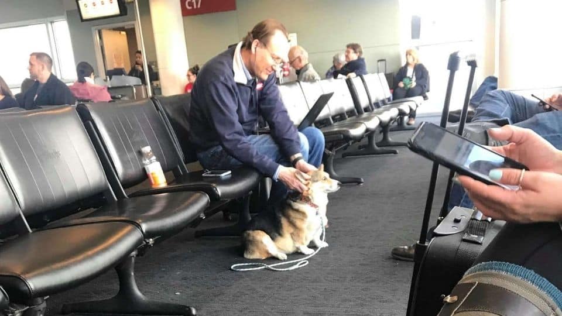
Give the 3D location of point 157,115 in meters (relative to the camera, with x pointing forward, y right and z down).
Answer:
(2.96, -0.79, -0.27)

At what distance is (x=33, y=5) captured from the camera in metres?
12.3

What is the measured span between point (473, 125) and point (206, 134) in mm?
1592

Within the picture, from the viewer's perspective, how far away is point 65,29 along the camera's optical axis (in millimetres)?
12430

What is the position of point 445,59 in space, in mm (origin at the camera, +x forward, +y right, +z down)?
(10109, 3588, -2147)

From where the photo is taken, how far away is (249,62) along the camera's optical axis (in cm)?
293

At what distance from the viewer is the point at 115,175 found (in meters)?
2.43

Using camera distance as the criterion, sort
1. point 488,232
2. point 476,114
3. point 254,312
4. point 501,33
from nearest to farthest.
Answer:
point 488,232
point 254,312
point 476,114
point 501,33

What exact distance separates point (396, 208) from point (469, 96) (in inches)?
86.5

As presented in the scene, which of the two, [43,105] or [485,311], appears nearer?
[485,311]

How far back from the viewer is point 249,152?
274 centimetres

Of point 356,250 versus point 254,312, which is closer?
point 254,312

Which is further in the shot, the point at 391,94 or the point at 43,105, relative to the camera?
the point at 391,94

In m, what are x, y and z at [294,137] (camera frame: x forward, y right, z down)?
(3.13, 0.09, -0.14)

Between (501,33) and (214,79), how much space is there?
2615 millimetres

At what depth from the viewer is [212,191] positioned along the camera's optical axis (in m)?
2.32

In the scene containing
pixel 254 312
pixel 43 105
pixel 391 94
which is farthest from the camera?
pixel 391 94

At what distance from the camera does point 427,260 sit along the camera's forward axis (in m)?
1.05

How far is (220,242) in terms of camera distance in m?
3.09

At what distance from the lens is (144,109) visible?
2893 millimetres

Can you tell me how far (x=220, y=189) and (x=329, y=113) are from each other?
3.06 metres

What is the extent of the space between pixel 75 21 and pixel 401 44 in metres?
8.32

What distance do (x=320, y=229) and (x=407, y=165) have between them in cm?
257
